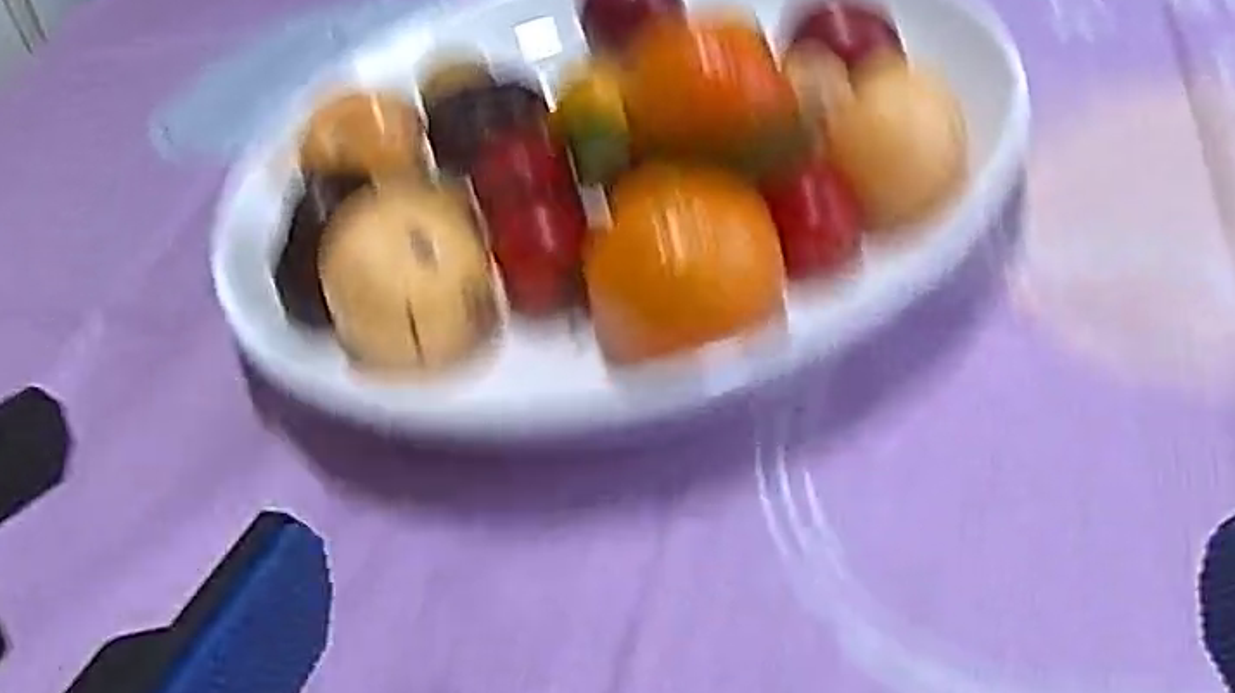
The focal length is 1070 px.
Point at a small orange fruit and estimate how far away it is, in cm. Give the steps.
Position in the image: (687, 263)
Endpoints: (585, 277), (777, 231)
Size in the image = sqrt((777 - 585)^2 + (277 - 231)^2) = 197 px
Physical size: about 4.8 cm
Distance from the camera = focal length * physical size / size in the image = 1070 * 4.8 / 197 = 26.1 cm
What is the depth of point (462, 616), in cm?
22.5
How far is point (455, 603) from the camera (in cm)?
22.8
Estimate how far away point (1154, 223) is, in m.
0.300
